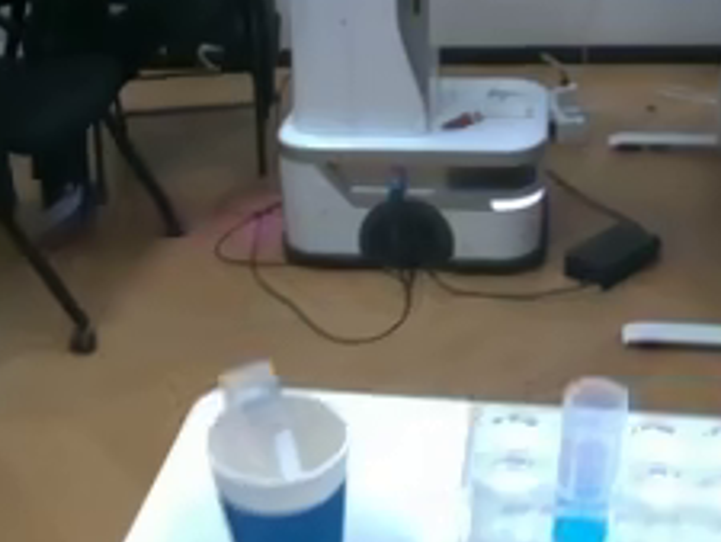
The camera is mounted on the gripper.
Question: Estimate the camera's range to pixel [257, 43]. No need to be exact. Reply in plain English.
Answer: Pixel [257, 43] has a depth from the camera of 108 inches.

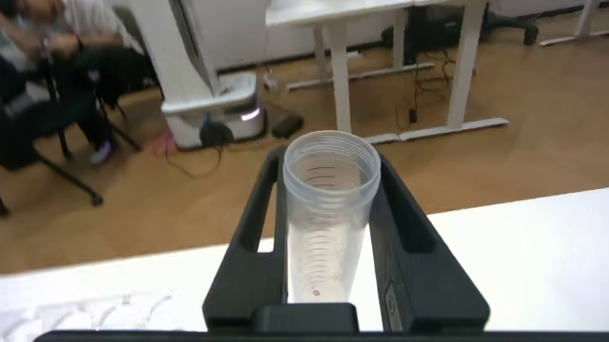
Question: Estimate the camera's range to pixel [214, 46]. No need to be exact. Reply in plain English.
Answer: Pixel [214, 46] has a depth from the camera of 116 inches.

